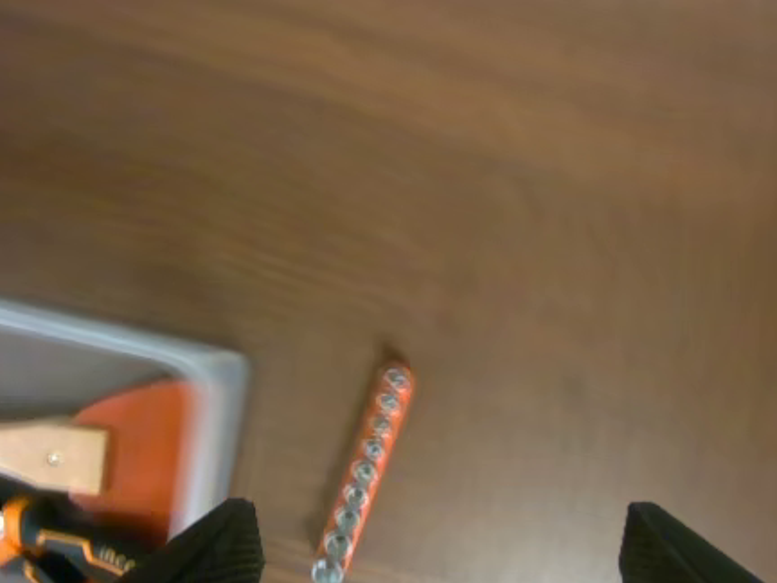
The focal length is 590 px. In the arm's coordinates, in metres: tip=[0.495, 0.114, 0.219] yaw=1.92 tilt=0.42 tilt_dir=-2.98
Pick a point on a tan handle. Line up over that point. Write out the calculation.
Tan handle: pixel (49, 452)
Where the gripper would land: (400, 371)
Offset right in the picture: about -0.179 m
Offset up in the picture: about -0.040 m
Picture right, in the arm's axes = (cos(yaw), sin(yaw)) = (cos(1.92), sin(1.92)) = (-0.342, 0.940)
Picture up, in the arm's axes = (-sin(yaw), cos(yaw)) = (-0.940, -0.342)
Move = offset right * picture right + offset up * picture up = -0.179 * (-0.342, 0.940) + (-0.040) * (-0.940, -0.342) = (0.099, -0.155) m
New position = tip + move = (0.495, 0.114) + (0.099, -0.155) = (0.594, -0.041) m
Distance to move = sqrt(0.099^2 + (-0.155)^2) = 0.184 m
Lined up to begin with (within 0.02 m)? 0.184 >= 0.02, so no
